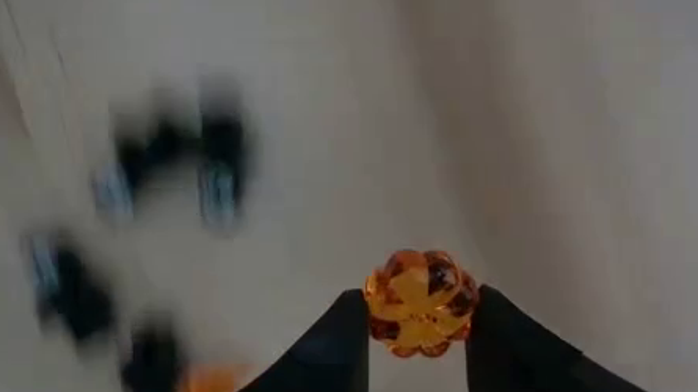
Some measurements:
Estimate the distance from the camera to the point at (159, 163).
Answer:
Its depth is about 153 mm.
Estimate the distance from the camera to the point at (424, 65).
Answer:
Its depth is about 152 mm.
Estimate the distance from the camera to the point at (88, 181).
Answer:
Its depth is about 153 mm.
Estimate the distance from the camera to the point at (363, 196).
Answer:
Its depth is about 155 mm.
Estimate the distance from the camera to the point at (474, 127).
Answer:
Its depth is about 154 mm.
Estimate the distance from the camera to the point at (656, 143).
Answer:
Its depth is about 156 mm.
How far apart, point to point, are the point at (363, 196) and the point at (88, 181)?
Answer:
approx 81 mm
